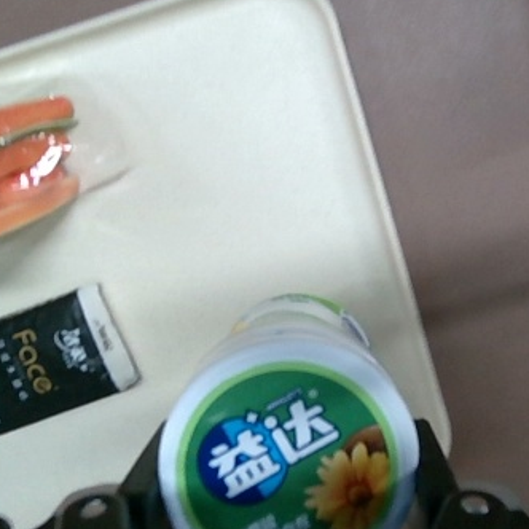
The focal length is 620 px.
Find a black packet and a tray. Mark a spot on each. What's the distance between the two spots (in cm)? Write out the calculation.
Black packet: pixel (54, 357), depth ≈ 28.9 cm
Tray: pixel (249, 198), depth ≈ 30.2 cm
Difference across the image ≈ 11.8 cm
Depth difference = 30.2 − 28.9 = 1.3 cm
Straight-line distance = √(difference across the image² + depth difference²) = √(11.8² + 1.3²) = 11.9 cm
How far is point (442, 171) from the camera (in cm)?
29.6
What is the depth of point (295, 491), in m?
0.125
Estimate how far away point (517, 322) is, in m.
0.303
